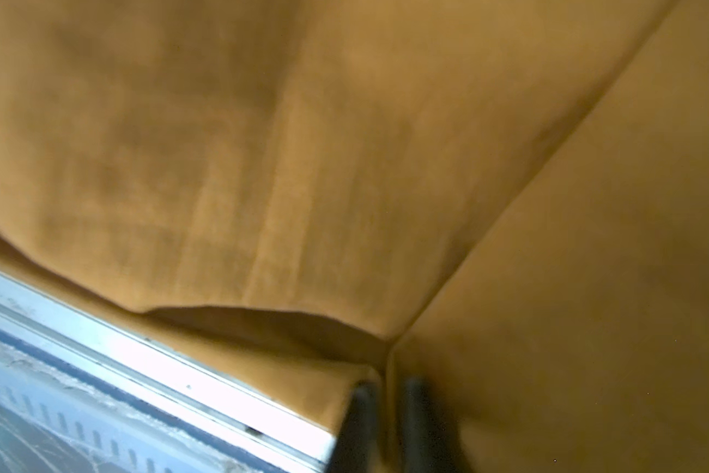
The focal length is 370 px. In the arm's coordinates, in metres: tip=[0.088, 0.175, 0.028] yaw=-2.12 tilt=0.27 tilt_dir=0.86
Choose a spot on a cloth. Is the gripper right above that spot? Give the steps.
Cloth: at (591, 46)
Spot straight below the gripper: (403, 352)
Gap right in the picture ≈ 0.035 m
Gap up in the picture ≈ 0.080 m
Picture right, in the arm's axes = (cos(yaw), sin(yaw)) = (cos(-2.12), sin(-2.12)) = (-0.522, -0.853)
Picture up, in the arm's axes = (-sin(yaw), cos(yaw)) = (0.853, -0.522)
Move = gap right × picture right + gap up × picture up = 0.035 × (-0.522, -0.853) + 0.080 × (0.853, -0.522) = (0.050, -0.072) m
New position = tip + move = (0.088, 0.175) + (0.050, -0.072) = (0.138, 0.103) m
Distance to move = √(0.050² + (-0.072)²) = 0.088 m
Lined up (within 0.02 m)? 0.088 ≥ 0.02, so no
